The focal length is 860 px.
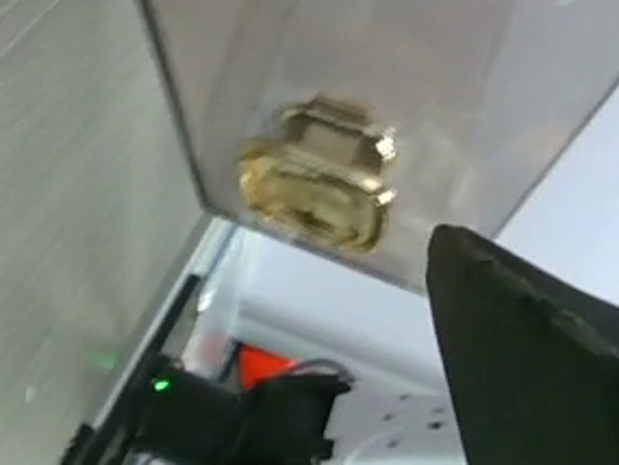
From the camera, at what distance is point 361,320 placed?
955 millimetres

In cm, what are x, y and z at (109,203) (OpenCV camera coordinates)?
(-9.5, -1.4, 40.0)

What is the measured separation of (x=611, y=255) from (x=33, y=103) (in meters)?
0.641

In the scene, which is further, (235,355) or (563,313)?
(235,355)

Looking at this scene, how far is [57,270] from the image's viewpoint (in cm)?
36.3

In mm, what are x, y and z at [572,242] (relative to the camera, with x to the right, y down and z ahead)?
(234, 6, 805)

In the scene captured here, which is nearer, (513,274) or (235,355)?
(513,274)

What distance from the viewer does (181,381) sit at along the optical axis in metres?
0.570

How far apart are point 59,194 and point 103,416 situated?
22.2 centimetres

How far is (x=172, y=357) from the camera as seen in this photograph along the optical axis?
59.3 centimetres

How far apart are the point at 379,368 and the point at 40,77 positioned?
0.763 metres

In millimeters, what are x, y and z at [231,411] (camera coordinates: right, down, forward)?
(-51, 114, 563)

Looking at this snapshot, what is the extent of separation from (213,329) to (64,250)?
477mm

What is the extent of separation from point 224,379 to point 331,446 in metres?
0.485

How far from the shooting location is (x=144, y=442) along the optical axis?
0.555m

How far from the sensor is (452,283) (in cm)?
14.0

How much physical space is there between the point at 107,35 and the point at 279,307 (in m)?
0.670

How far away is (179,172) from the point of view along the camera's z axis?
0.513 meters

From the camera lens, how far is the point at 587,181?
2.489 feet

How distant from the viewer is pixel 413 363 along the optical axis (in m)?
0.977
